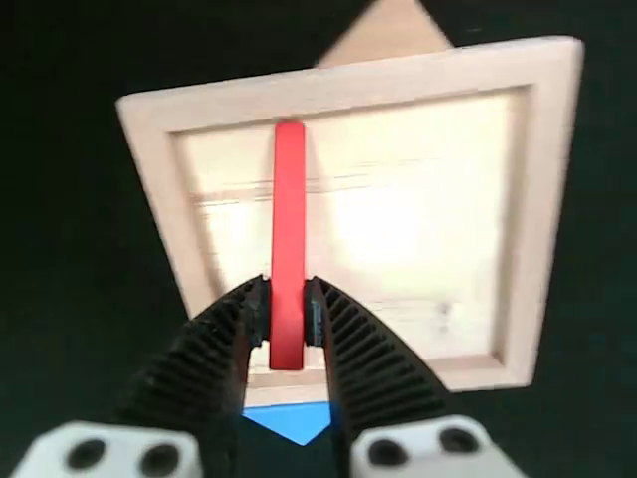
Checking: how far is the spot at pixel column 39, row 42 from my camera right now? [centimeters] 13.4 centimeters.
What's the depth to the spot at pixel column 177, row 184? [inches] 5.9 inches.
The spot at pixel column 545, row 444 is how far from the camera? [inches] 8.4 inches.
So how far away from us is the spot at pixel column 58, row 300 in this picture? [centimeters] 16.8 centimeters.
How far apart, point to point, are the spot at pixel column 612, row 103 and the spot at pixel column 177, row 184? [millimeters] 146 millimeters.
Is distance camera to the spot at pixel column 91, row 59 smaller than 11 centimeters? Nope.
